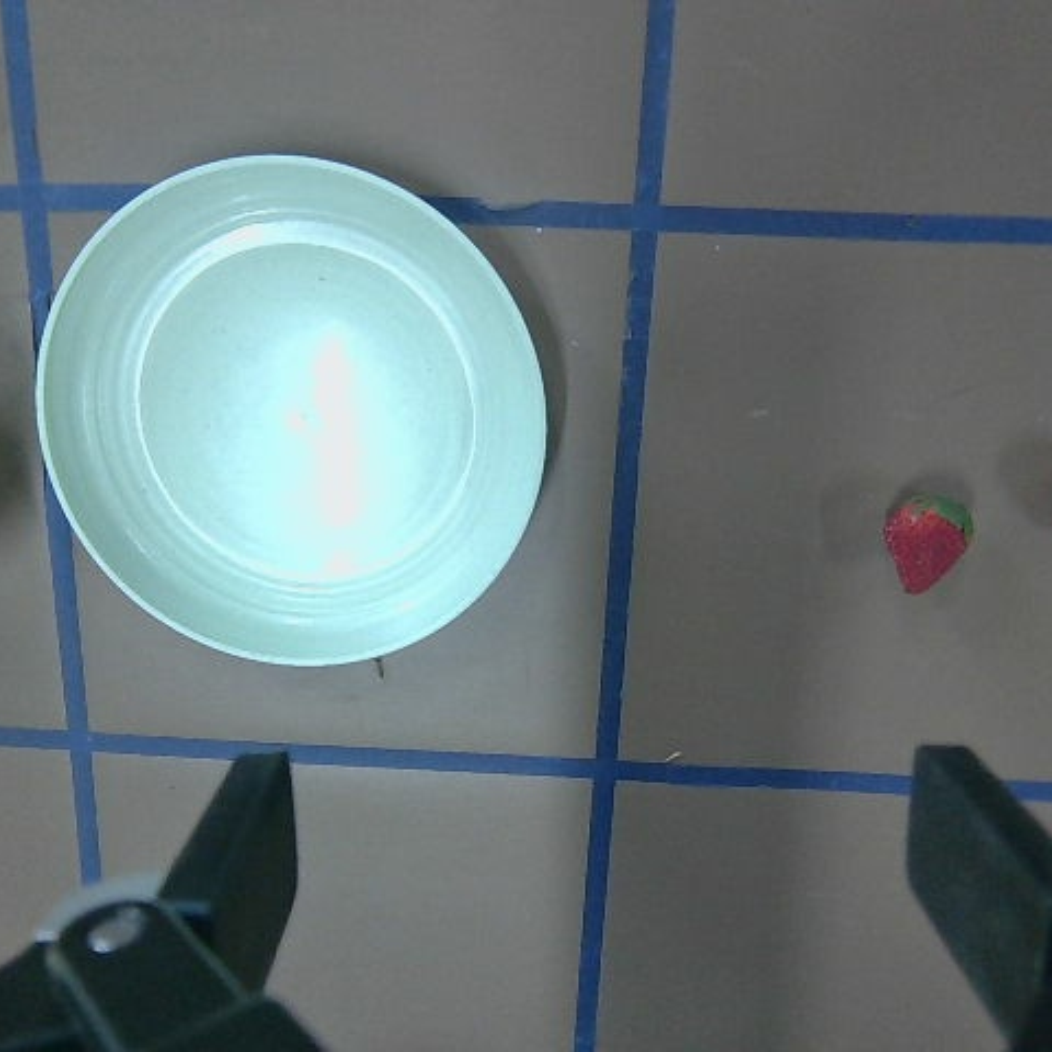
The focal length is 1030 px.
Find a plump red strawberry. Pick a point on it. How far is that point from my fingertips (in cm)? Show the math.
Where the fingertips would meet: at (599, 771), depth: about 15.9 cm
Plump red strawberry: at (930, 527), depth: about 39.5 cm
Forward = object depth - fingertip depth = 39.5 - 15.9 = 23.6 cm
Right of the fingertips: about 14.4 cm
Down from the fingertips: about -3.7 cm
Straight-line distance = sqrt(forward^2 + right^2 + down^2) = sqrt(23.6^2 + 14.4^2 + (-3.7)^2) = 27.9 cm
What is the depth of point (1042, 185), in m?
0.38
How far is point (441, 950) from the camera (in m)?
0.49
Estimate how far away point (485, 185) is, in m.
0.39
